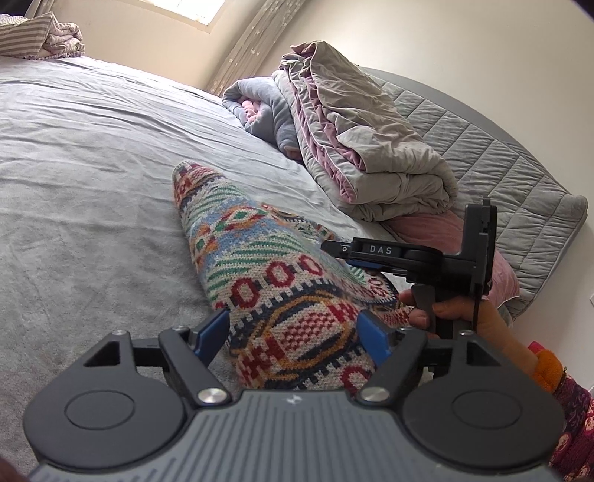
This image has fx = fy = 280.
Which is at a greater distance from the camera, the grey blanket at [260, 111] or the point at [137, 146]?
grey blanket at [260, 111]
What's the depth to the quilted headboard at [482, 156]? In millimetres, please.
907
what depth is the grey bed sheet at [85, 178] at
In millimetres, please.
227
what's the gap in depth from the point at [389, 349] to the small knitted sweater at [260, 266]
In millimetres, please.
65
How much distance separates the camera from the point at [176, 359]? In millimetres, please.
76
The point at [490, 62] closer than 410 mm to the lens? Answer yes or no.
No
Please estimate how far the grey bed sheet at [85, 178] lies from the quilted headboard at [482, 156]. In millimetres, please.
1255
